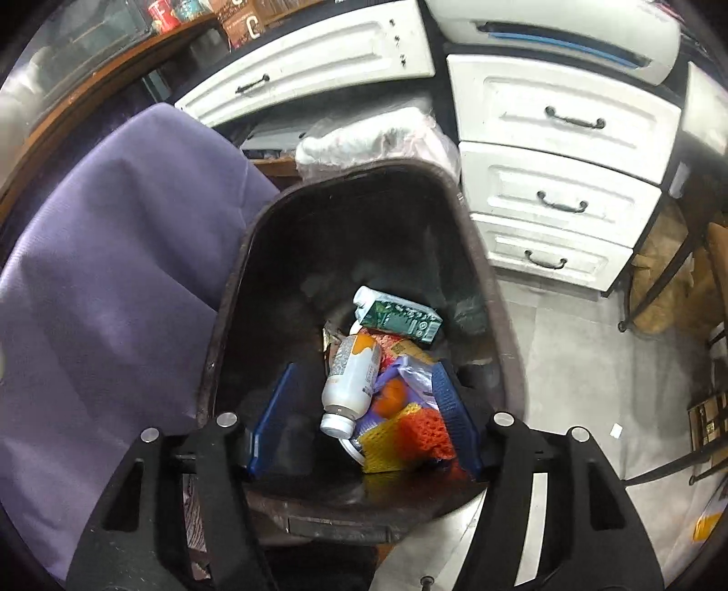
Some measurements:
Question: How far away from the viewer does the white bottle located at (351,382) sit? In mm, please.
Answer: Roughly 325 mm.

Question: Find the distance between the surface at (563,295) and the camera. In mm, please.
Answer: Around 643 mm.

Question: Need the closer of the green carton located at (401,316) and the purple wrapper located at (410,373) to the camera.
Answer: The purple wrapper sits closer.

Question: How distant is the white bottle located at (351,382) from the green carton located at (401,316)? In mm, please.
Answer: Roughly 124 mm.

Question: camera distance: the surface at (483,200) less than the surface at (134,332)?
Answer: no

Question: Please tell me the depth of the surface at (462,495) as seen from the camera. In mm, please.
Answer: Estimated at 100 mm.

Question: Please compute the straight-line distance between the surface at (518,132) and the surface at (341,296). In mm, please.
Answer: Roughly 418 mm.

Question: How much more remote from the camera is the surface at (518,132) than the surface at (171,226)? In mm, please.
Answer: About 199 mm further away.

